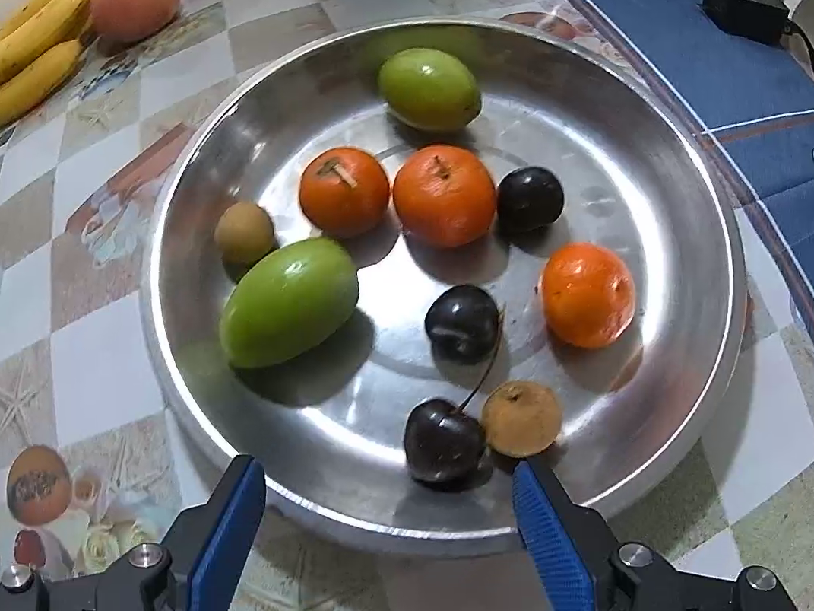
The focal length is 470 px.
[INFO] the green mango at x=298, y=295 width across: 35 millimetres.
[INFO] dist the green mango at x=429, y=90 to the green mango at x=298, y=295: 106 millimetres.
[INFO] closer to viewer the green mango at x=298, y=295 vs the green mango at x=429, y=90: The green mango at x=298, y=295.
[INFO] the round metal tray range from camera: 168 millimetres.
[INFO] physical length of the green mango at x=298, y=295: 54 millimetres.
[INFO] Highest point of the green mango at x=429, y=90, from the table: 34 millimetres.
